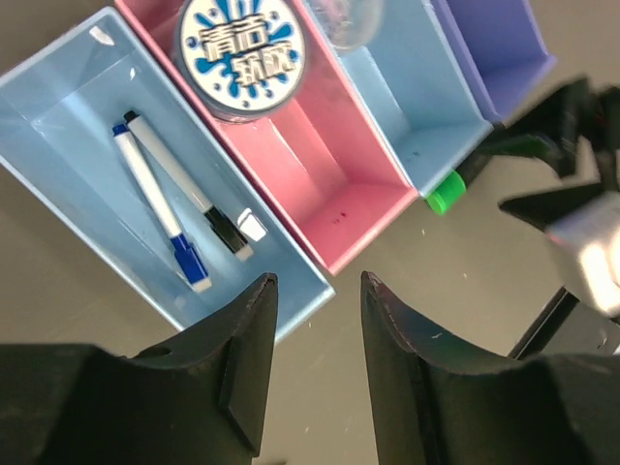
pixel (478, 123) depth (from camera) (cm)	25.4
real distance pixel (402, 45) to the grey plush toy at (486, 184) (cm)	Not in frame.
lens-to-pixel (256, 143) distance (cm)	25.8
pixel of the round jar	(236, 48)
